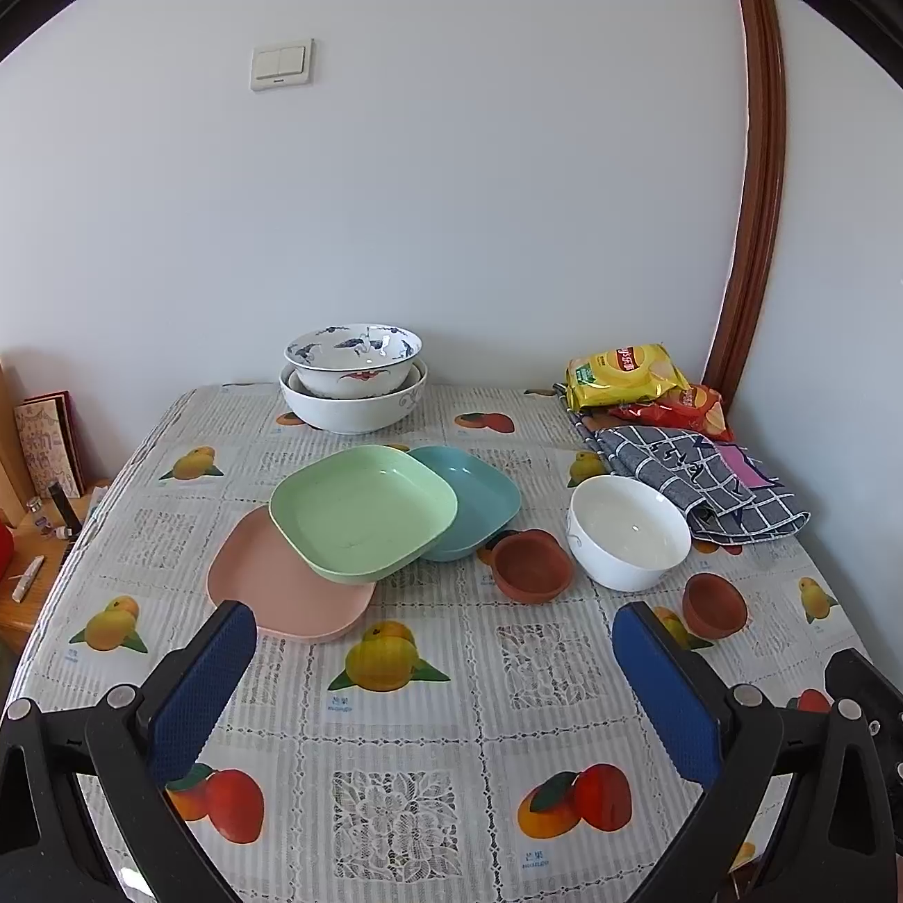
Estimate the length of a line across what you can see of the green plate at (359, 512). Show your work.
Physical size: about 13.6 cm
Edge pixels: (298, 552), (427, 467)
Size in pixels = sqrt((427 - 298)^2 + (552 - 467)^2) = 154 px
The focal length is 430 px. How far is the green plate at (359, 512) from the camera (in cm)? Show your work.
Depth = focal length * physical size / size in pixels = 430 * 13.6 / 154 = 38.0 cm
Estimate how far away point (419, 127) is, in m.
0.445
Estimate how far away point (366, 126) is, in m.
0.437
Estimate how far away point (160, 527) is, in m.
0.378
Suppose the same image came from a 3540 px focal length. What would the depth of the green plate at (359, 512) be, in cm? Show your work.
Depth = focal length * physical size / size in pixels = 3540 * 13.6 / 154 = 312.6 cm
